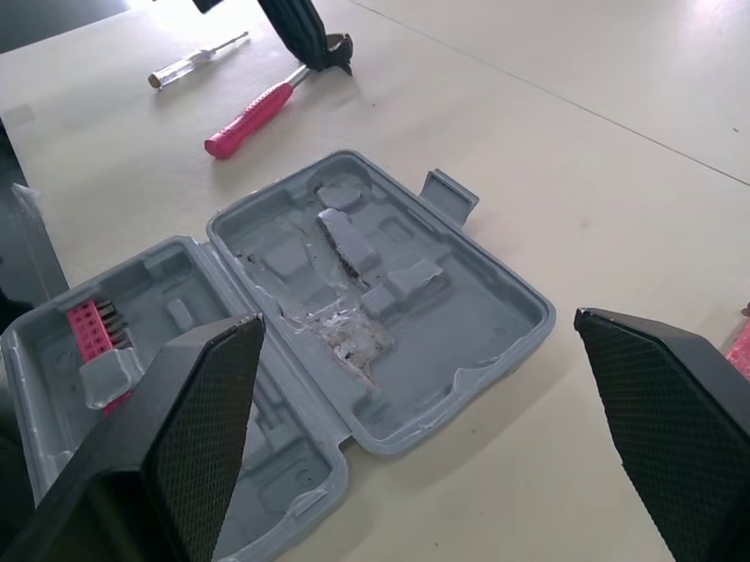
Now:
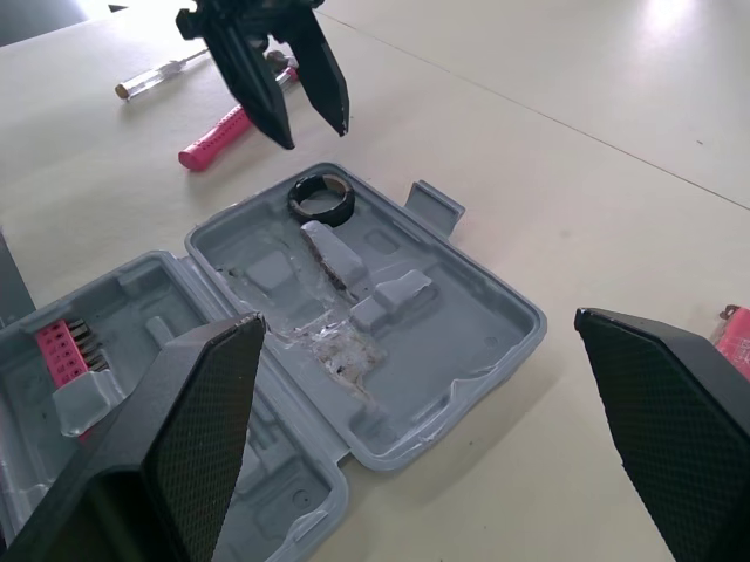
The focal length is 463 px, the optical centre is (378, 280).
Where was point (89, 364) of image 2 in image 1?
[114, 342]
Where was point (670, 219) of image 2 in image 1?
[698, 212]
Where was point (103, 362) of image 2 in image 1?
[127, 340]
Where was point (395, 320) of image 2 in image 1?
[405, 308]
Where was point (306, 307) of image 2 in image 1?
[319, 293]
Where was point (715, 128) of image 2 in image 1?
out of view
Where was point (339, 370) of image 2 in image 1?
[347, 356]
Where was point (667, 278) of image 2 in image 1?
[689, 272]
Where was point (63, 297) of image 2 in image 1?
[93, 279]
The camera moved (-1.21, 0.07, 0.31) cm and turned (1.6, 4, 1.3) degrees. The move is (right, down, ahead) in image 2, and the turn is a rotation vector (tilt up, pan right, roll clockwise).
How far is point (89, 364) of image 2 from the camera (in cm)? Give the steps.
Match in image 1: (114, 342)
Lens distortion: small
Without the rotation = (114, 342) rotated by (-1.6, -4, -1.3) degrees = (70, 365)
Disparity in x = 70 - 89 = -19 px
Pixels from centre = 70 - 378 = -308 px
Depth = (focal length · move right - pixels from centre · move ahead) / disparity = (463 · (-1.21) - (-308) · 0.31) / (-19) = (-560.23 - (-95.48)) / (-19) = -464.75 / (-19) = 24.5 cm
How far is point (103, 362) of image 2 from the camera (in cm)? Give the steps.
Match in image 1: (127, 340)
Lens distortion: small
Without the rotation = (127, 340) rotated by (-1.6, -4, -1.3) degrees = (84, 362)
Disparity in x = 84 - 103 = -19 px
Pixels from centre = 84 - 378 = -294 px
Depth = (focal length · move right - pixels from centre · move ahead) / disparity = (463 · (-1.21) - (-294) · 0.31) / (-19) = (-560.23 - (-91.14)) / (-19) = -469.09 / (-19) = 24.7 cm
